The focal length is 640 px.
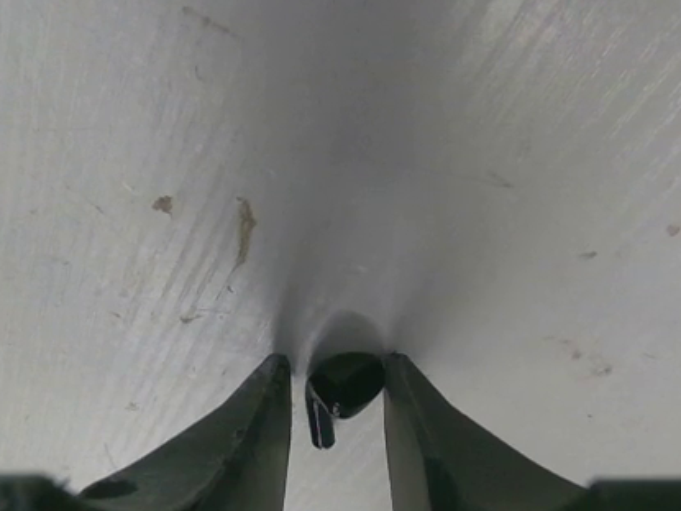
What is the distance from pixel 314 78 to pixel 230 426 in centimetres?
5.9

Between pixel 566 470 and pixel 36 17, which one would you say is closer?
pixel 36 17

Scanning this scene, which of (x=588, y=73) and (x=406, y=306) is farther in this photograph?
(x=406, y=306)

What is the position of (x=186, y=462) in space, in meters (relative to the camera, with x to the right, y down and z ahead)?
(-0.020, 0.027, 0.082)

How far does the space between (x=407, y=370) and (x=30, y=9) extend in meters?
0.09

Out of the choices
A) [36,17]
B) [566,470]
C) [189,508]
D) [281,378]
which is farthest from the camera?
[566,470]

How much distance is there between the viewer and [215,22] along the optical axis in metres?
0.10

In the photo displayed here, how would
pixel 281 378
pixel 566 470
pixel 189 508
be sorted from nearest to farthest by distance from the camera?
1. pixel 189 508
2. pixel 281 378
3. pixel 566 470

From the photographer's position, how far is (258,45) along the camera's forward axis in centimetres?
10.7

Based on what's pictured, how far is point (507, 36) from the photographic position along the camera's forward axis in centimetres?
10.6

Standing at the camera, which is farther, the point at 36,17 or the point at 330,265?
the point at 330,265

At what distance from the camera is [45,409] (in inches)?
6.29

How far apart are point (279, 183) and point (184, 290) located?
3.4 centimetres

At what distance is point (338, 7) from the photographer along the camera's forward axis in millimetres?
104

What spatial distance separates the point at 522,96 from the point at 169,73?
61 mm

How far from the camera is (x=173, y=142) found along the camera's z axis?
11.8 cm

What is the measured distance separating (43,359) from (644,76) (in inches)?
5.49

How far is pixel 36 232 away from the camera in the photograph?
129 mm

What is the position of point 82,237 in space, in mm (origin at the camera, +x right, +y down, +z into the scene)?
(-52, -4, 130)

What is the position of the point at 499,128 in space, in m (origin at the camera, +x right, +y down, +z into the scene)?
(0.029, -0.023, 0.115)

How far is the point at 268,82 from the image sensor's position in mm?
111

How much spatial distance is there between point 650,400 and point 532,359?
0.04 metres

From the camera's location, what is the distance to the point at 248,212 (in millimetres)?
126
